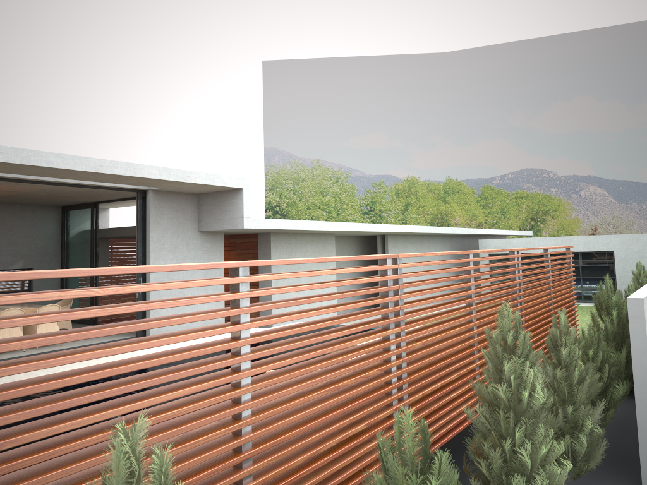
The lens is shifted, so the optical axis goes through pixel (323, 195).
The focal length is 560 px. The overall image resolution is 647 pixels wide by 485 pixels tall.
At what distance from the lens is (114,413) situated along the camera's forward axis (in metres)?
2.37

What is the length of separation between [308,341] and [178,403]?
1.00 m

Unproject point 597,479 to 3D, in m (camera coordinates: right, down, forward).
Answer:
(3.45, 3.57, 7.04)

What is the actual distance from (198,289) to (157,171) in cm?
377

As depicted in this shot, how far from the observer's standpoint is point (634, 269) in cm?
2204

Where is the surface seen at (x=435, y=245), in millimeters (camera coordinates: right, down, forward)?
(5085, 2254, 25318)

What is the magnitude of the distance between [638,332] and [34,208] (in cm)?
1446

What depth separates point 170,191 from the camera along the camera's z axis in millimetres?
12931

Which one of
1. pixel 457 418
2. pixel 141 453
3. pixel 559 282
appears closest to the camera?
pixel 141 453

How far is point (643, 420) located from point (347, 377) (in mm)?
4748

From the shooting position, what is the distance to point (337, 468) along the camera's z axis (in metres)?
3.69

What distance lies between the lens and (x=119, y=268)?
245 centimetres

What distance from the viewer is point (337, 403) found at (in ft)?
12.9

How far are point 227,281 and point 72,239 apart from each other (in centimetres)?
1405

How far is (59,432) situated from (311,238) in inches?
603

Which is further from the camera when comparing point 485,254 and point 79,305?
point 485,254

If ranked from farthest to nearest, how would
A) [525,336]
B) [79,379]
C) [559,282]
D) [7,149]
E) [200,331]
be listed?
1. [559,282]
2. [7,149]
3. [525,336]
4. [200,331]
5. [79,379]

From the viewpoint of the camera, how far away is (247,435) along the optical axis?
3041 mm

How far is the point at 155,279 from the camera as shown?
12.4 m

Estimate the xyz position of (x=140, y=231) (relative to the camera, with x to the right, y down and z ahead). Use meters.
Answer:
(-4.08, 0.80, 12.46)

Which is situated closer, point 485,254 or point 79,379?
point 79,379

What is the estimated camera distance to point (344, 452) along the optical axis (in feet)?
12.4

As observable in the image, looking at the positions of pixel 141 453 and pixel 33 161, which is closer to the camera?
pixel 141 453
